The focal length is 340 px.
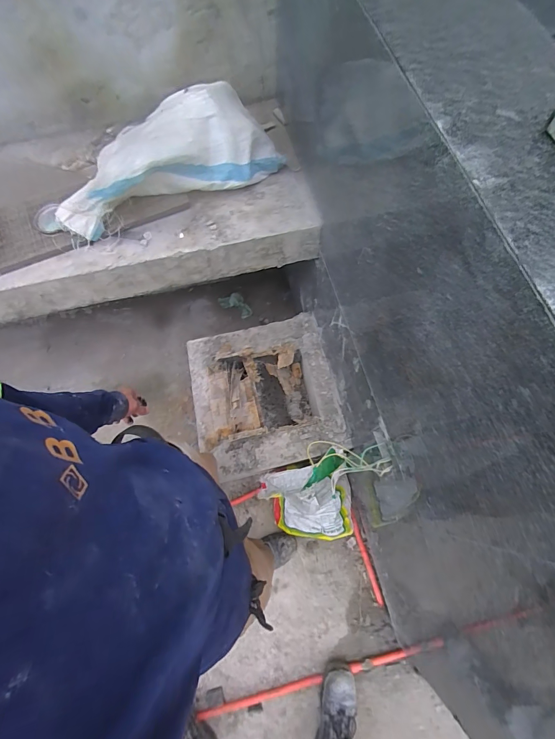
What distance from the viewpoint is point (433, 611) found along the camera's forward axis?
1.146m

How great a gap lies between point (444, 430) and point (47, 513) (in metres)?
0.484

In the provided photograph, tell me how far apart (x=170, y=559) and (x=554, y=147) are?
1.849ft

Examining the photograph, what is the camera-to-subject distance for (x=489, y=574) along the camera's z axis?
1.122 meters

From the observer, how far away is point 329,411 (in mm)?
1086

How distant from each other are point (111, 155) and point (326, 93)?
1.768 ft

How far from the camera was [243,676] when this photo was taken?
1.095 m

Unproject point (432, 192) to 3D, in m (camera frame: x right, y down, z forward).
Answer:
(0.182, -0.208, 0.385)

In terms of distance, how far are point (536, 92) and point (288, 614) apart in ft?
4.670

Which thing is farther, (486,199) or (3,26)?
(3,26)

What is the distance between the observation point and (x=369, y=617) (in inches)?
45.89

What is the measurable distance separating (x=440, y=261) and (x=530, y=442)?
8.84 inches

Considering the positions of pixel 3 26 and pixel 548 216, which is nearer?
pixel 548 216

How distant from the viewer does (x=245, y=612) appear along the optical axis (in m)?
0.528

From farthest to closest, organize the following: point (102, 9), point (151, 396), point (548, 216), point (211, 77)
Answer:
point (151, 396), point (211, 77), point (102, 9), point (548, 216)

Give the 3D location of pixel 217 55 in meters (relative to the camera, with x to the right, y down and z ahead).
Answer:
(-0.144, -0.751, 0.778)

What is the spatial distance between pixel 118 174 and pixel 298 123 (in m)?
0.487

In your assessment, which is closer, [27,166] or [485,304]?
[485,304]

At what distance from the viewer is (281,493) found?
3.269 ft

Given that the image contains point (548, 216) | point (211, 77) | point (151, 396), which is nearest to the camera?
point (548, 216)

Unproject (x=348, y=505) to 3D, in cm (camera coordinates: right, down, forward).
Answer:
(25.1, 47.7, 119.4)

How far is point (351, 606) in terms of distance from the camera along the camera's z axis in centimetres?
117.8

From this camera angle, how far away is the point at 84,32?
0.720 metres
